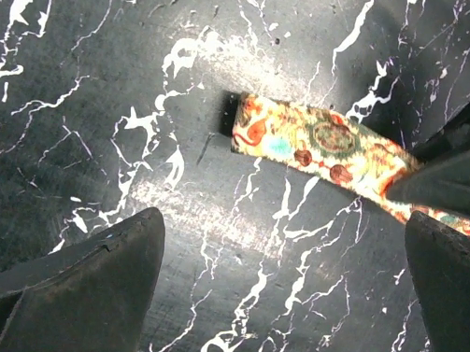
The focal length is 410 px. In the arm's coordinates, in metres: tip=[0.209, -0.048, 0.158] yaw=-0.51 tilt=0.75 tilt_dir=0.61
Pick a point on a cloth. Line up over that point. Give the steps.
Cloth: pixel (287, 133)
Going straight down, the gripper lands at: (208, 155)
Gap right in the image ≈ 0.044 m
Gap up in the image ≈ 0.018 m
Image right, in the arm's axes = (cos(yaw), sin(yaw)) = (cos(-0.51), sin(-0.51)) = (0.873, -0.488)
Image up, in the arm's axes = (-sin(yaw), cos(yaw)) = (0.488, 0.873)
Move = gap right × image right + gap up × image up = 0.044 × (0.873, -0.488) + 0.018 × (0.488, 0.873) = (0.047, -0.006) m
Target = tip + move = (0.209, -0.048) + (0.047, -0.006) = (0.256, -0.054) m
Distance to move = √(0.047² + (-0.006)²) = 0.047 m
Lined up before the move (within 0.02 m)? 0.047 ≥ 0.02, so no
